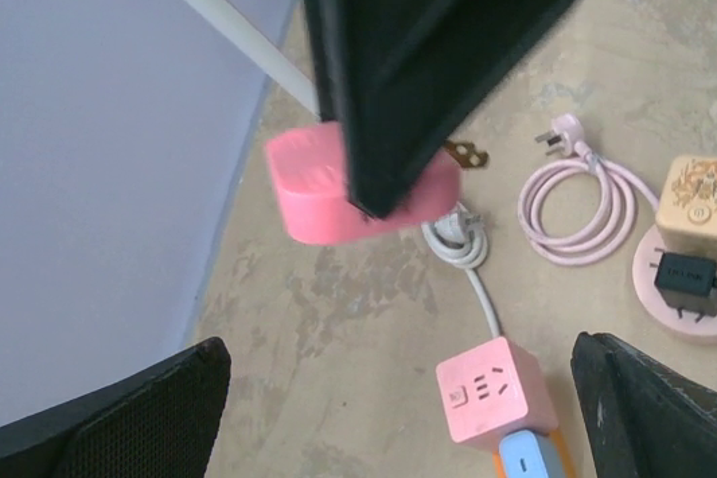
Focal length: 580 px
**Question:** To push the pink cube socket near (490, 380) closer to the black plug adapter, which way in the camera image should the gripper shove it, right or left?
**Answer:** Right

**Question:** If a divider is placed between the black plug adapter and the pink cube socket, on which side of it in the image does the pink cube socket end up, right or left?
**Answer:** Left

**Question:** If the robot grabbed at the view's centre and missed the blue block near (530, 455), which way should the next attempt move, right or left?
**Answer:** Right

